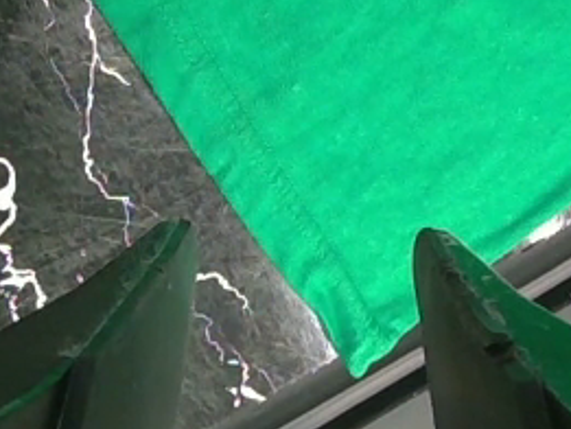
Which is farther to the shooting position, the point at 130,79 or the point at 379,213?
the point at 379,213

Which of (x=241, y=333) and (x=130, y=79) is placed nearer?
(x=130, y=79)

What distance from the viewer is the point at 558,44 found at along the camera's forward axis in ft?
0.968

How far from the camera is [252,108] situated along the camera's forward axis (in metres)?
0.263

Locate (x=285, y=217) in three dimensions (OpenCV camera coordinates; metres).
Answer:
(0.000, 0.001, 0.290)

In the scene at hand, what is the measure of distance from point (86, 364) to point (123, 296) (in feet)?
0.067

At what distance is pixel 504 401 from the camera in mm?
85

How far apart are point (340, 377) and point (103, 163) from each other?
0.144m

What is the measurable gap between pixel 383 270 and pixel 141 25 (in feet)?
0.445

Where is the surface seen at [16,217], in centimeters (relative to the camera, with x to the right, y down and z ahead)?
(-7.9, 0.1, 25.4)

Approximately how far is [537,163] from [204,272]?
0.434 feet

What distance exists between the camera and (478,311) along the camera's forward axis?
0.337 ft

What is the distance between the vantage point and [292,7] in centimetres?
24.9

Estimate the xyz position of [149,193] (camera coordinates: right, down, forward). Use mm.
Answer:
(-42, -7, 267)

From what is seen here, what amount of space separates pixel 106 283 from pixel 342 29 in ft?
0.547

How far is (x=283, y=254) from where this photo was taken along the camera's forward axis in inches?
11.74

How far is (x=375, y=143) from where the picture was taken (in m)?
0.287

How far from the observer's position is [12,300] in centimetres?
26.9

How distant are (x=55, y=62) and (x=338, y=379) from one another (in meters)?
0.178

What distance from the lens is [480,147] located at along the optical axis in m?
0.306
